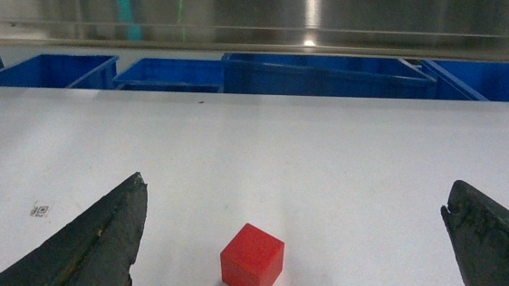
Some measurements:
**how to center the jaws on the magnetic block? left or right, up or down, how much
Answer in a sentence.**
Move the gripper 0.018 metres to the left and 0.153 metres down.

